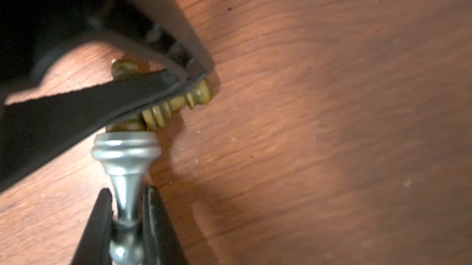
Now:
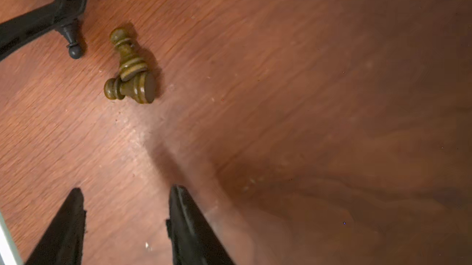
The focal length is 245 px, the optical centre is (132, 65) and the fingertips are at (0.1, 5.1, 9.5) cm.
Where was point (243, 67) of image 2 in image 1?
[245, 133]
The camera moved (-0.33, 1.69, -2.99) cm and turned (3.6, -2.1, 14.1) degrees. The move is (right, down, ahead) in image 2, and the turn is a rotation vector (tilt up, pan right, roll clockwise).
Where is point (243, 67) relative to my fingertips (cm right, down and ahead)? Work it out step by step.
In image 1: (245, 133)
Lens distortion: small
Corrected for the turn = (245, 133) rotated by (-3.6, 2.1, -14.1) degrees = (274, 119)
Shift in y = 119 - 67 = 52 px
Pixels from centre = 119 - 65 = 54 px
Depth = (focal length · move down - pixels from centre · move ahead) / shift = (245 · 1.69 - 54 · (-2.99)) / 52 = (414.05 - (-161.46)) / 52 = 575.51 / 52 = 11.1 cm
Right of the camera = (x - centre x) · depth / focal length = (243 - 132) · 11.1 / 245 = 5.0 cm
Down from the camera = (y - centre y) · depth / focal length = (67 - 65) · 11.1 / 245 = 0.1 cm
Offset = (right, down, depth) - fingertips = (5.0, 0.1, 11.1) - (0.1, 5.1, 9.5) = (4.9, -5.0, 1.6) cm
Between the fingers? no
